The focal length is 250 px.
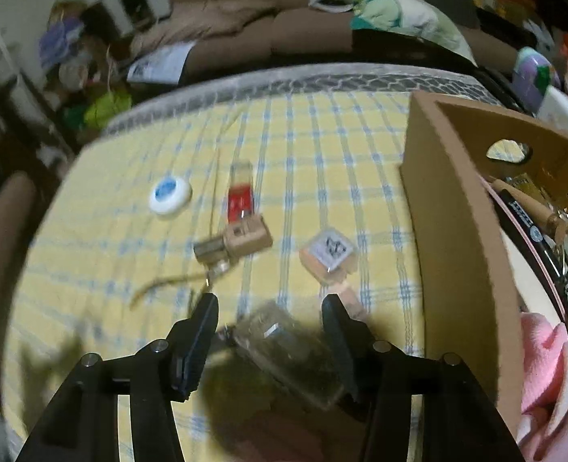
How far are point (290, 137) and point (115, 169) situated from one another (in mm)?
254

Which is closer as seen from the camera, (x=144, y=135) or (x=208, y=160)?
(x=208, y=160)

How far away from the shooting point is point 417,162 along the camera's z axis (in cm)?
15.7

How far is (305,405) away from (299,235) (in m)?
0.124

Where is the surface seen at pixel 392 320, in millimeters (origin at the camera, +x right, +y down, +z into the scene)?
(73, 59, 147)

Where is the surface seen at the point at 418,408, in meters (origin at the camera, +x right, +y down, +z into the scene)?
(0.087, 0.111, 0.111)

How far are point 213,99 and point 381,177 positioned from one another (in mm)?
296

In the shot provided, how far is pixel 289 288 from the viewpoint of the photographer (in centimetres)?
17.1

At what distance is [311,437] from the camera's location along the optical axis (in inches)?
4.47

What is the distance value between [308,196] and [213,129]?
0.167 m

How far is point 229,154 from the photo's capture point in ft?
0.850

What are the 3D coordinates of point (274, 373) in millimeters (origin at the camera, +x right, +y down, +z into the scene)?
(-5, 87, 134)

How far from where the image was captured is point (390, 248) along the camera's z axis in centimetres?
17.5

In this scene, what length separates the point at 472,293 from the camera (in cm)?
8.2

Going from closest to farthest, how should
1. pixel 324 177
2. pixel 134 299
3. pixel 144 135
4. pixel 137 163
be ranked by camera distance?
pixel 134 299 < pixel 324 177 < pixel 137 163 < pixel 144 135

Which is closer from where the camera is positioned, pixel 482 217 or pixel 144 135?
pixel 482 217

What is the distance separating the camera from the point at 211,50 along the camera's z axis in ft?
2.212

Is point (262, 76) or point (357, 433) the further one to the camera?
point (262, 76)

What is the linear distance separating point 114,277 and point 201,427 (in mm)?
156

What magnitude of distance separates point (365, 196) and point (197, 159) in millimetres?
184

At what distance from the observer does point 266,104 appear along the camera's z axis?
1.015 feet

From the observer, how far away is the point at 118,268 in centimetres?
19.8

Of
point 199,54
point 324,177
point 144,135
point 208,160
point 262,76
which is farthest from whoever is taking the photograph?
point 199,54
